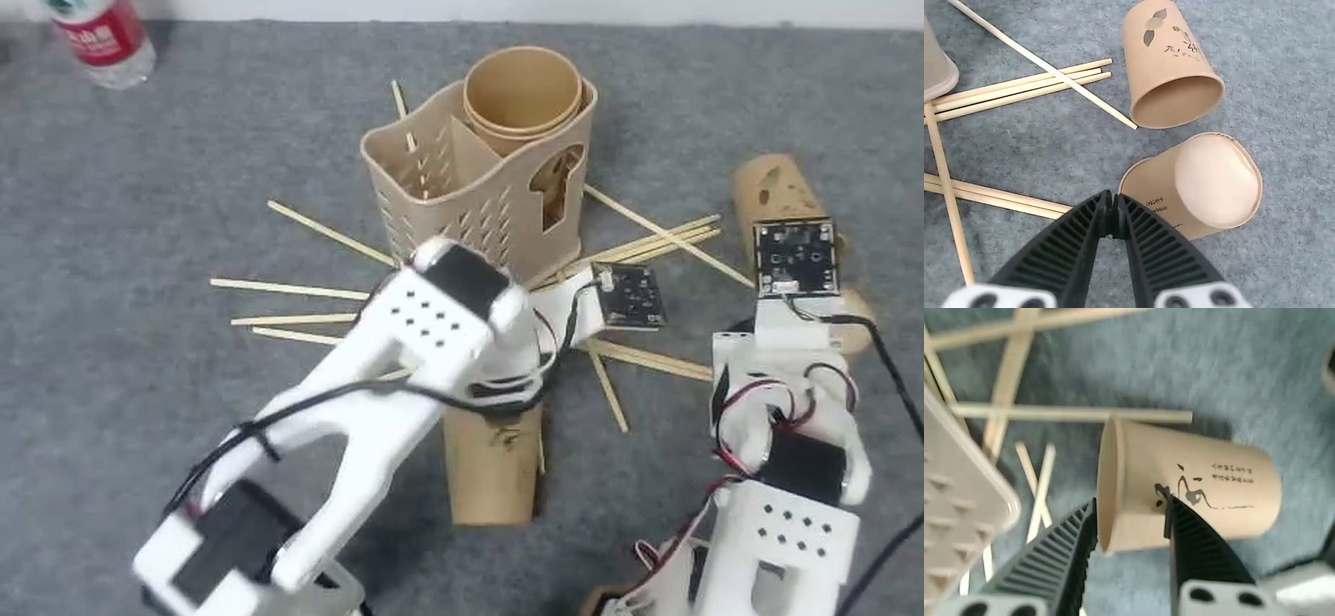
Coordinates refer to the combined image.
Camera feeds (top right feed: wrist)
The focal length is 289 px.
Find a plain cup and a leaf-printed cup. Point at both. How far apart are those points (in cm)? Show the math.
Plain cup: pixel (1200, 193), depth ≈ 15.2 cm
Leaf-printed cup: pixel (1171, 64), depth ≈ 20.0 cm
Offset in the image plane ≈ 8.3 cm
Depth offset = 20.0 - 15.2 = 4.8 cm
Total distance = √(offset in the image plane² + depth offset²) = √(8.3² + 4.8²) = 9.6 cm
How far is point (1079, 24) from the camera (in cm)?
27.2
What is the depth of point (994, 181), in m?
0.211
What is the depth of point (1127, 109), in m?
0.255
